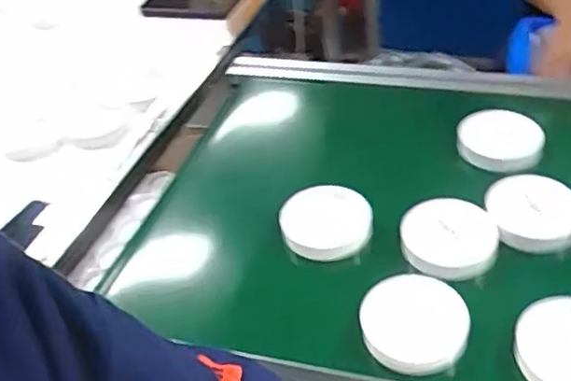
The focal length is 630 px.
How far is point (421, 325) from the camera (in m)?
0.470
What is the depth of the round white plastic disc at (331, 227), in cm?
56.9
